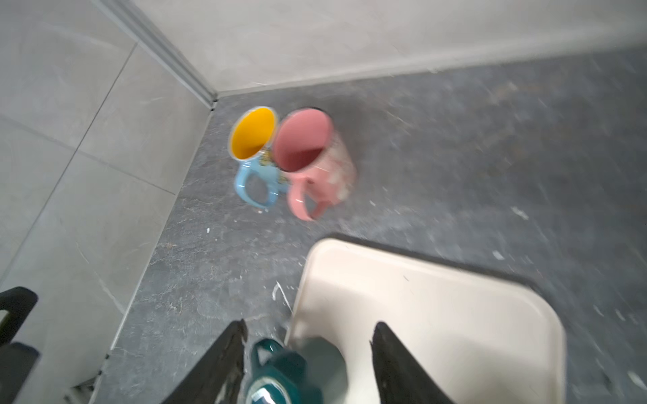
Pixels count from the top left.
### Along the hand's own axes, what displacement gets it to the mug @ column 250, row 136? Use m. Round it.
I'd say 0.09 metres left, 0.01 metres up and 0.31 metres forward.

### How much do the fingers need to go left or right to get in line with the handle @ column 246, row 171? Use m. Round it.
0.09 metres left, roughly.

### Relative to where the hand is now, is the beige tray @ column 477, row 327 left or right?
Right.

### What is the forward (approach-axis) distance from the jaw tips to the handle @ column 246, row 171? Use m. Round it.
0.25 metres along the approach axis.

### The beige tray is how far from the camera? Use m. Round it.
Close to 0.24 metres.

